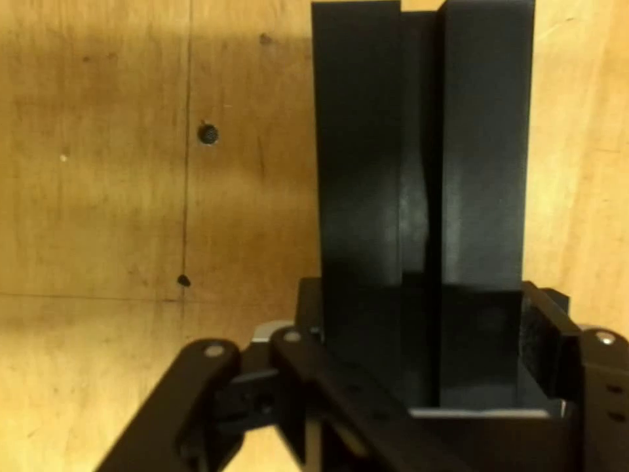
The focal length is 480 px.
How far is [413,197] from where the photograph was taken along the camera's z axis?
14.9 centimetres

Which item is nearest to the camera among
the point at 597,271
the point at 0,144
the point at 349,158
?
the point at 349,158

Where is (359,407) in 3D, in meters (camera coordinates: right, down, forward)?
(0.008, 0.031, 0.086)

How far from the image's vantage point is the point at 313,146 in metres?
0.224

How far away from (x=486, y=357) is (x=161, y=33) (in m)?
0.186

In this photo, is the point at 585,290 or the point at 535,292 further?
the point at 585,290

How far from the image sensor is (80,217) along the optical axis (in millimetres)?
225

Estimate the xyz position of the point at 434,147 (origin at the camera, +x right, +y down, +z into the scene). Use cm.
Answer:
(3.7, -2.7, 14.5)

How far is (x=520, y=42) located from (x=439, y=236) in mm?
59

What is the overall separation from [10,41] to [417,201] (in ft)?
0.616

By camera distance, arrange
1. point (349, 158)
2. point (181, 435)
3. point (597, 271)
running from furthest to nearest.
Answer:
point (597, 271) > point (349, 158) > point (181, 435)

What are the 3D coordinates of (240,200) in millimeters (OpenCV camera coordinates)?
(-35, -17, 227)

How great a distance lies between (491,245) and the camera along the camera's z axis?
0.462 ft

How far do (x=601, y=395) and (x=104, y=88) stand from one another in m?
0.216

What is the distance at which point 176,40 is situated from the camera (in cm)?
21.3

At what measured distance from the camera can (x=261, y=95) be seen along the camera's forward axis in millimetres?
219

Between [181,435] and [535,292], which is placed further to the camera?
[535,292]

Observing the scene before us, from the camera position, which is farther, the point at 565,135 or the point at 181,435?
the point at 565,135

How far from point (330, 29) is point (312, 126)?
0.093 m

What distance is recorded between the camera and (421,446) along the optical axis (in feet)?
0.241

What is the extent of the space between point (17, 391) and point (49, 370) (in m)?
0.019

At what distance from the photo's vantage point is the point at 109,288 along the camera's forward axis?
232mm

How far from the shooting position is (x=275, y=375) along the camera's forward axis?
114 millimetres
